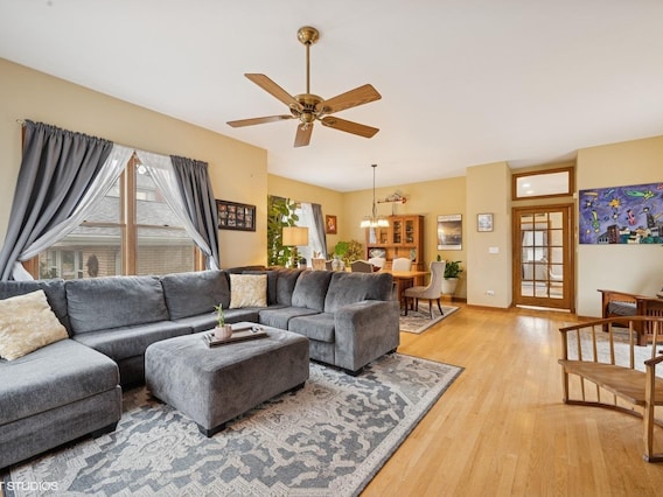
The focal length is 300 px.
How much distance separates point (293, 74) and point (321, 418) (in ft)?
9.40

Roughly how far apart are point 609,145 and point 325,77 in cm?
461

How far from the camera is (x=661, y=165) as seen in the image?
4114 mm

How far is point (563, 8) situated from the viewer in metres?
1.94

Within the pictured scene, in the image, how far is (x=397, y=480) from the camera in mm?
1546

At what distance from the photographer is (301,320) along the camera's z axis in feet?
10.2

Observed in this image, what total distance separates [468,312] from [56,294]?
5.70 m

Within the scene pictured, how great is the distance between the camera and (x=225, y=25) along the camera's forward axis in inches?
83.5

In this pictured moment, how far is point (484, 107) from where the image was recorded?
3.30m

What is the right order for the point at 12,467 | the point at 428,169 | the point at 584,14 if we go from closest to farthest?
the point at 12,467 → the point at 584,14 → the point at 428,169

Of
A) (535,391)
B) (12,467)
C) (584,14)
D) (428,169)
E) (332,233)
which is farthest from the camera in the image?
(332,233)

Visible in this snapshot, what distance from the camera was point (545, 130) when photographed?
3918mm

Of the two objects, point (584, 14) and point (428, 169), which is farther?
point (428, 169)

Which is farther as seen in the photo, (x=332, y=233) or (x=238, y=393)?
(x=332, y=233)

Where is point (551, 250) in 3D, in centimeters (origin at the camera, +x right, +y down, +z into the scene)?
(409, 3, 547)

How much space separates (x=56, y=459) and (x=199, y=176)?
9.96ft

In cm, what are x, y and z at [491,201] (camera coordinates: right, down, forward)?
(296, -87, 545)

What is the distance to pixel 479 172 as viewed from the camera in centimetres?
559

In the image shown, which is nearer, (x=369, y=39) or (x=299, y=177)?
(x=369, y=39)

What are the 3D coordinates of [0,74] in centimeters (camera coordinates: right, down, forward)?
(-281, -148, 256)

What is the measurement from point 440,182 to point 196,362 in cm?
624

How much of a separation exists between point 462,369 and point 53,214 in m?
4.14

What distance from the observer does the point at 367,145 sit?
4.50m
